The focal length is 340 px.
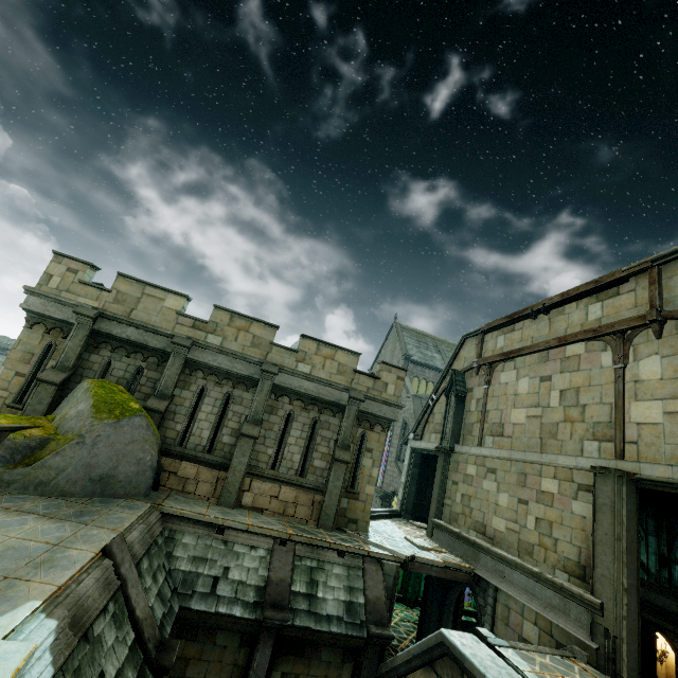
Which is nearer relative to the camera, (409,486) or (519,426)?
(519,426)

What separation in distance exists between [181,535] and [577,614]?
10.5 m

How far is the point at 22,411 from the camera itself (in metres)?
10.3

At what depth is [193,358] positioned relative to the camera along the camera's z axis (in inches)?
482

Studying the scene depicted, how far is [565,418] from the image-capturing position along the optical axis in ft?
36.8

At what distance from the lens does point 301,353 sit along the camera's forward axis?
1345cm

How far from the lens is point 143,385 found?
1185 cm

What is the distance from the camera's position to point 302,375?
1308cm

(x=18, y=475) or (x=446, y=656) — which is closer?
(x=446, y=656)

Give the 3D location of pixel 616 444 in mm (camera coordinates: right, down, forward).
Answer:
(7680, 2922, 9398)

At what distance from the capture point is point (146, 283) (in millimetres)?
12477

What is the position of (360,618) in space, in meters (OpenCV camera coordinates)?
(0.61, 7.84, 9.52)

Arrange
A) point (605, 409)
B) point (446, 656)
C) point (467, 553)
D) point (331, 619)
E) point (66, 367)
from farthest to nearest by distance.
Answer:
point (467, 553), point (66, 367), point (605, 409), point (331, 619), point (446, 656)

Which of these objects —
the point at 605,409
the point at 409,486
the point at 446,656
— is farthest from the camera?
the point at 409,486

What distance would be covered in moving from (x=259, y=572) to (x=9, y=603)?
6.55 m

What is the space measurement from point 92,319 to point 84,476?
5341mm

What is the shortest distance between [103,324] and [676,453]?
17.0 meters

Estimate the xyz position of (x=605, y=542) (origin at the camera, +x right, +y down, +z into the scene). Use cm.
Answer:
(655, 501, 834)

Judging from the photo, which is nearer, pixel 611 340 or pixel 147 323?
pixel 611 340

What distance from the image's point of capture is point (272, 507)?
464 inches

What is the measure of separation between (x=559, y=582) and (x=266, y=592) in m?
7.78

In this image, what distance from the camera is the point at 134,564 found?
6668 millimetres

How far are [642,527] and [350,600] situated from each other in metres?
19.2
